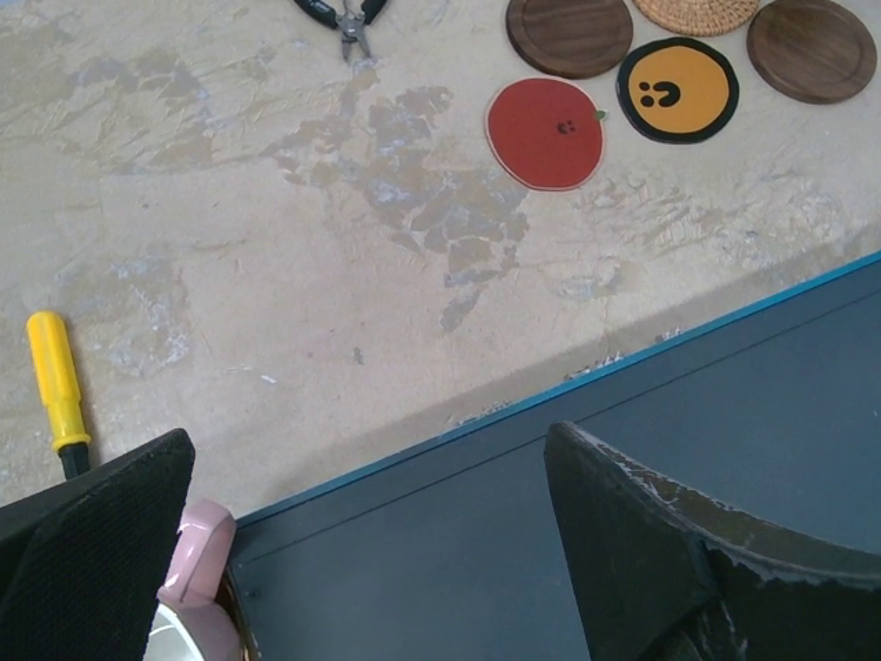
Which way does the yellow handle travel if it's shoved inward, toward the photo's middle, right or left?
Options: left | right
Answer: right
Would an arrow drawn from the gripper pointing toward the yellow handle aim to the right or left?
Options: right | left
Answer: left
